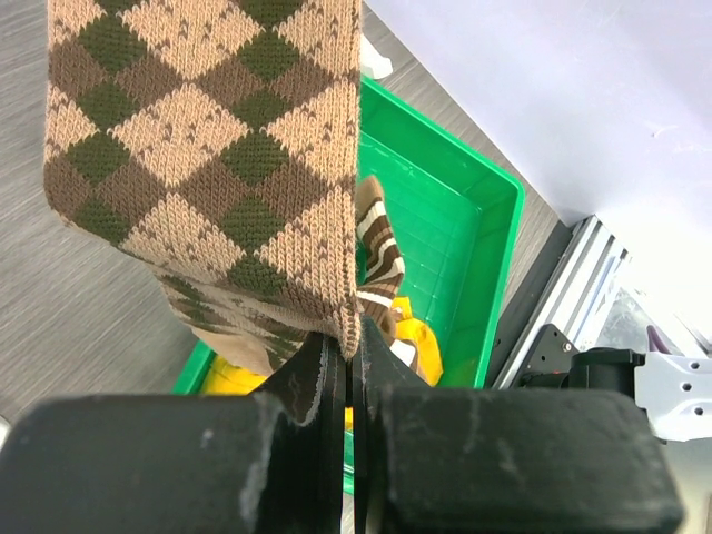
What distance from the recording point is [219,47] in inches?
4.24

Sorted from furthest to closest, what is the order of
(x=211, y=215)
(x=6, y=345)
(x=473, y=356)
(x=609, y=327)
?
(x=609, y=327)
(x=473, y=356)
(x=6, y=345)
(x=211, y=215)

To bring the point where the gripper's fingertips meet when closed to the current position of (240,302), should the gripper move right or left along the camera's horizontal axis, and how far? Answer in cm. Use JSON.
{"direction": "left", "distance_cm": 2.9}

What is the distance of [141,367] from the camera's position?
34.8 centimetres

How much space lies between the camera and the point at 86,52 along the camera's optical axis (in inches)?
4.29

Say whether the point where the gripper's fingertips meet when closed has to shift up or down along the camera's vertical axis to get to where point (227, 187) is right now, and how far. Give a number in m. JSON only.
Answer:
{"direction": "up", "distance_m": 0.038}

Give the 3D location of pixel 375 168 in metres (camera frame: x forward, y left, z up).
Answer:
(0.500, -0.021, 0.115)

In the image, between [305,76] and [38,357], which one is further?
[38,357]

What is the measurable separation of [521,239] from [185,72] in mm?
532

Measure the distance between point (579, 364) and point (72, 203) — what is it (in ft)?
1.378

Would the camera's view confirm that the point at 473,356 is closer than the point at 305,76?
No

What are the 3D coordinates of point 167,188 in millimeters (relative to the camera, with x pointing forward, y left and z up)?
(104, 46, 19)

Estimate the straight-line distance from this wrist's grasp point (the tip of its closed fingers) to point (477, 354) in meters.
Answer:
0.302

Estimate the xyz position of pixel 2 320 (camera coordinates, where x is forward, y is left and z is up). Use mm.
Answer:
(319, 262, -38)

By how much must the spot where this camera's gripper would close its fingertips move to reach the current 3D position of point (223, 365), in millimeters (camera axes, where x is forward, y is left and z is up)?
(202, 105, -59)

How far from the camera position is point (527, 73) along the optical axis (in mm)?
556

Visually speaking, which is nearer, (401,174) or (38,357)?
(38,357)

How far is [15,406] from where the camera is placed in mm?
308

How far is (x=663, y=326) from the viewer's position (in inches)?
25.06

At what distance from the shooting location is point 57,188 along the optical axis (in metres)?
0.108

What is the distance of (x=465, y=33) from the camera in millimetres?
560

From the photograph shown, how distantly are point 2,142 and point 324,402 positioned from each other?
1.365 feet

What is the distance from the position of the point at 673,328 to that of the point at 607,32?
43.3 centimetres

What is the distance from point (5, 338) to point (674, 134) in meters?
0.698

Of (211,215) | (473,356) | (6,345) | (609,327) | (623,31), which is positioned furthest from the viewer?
(609,327)

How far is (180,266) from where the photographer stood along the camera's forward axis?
110mm
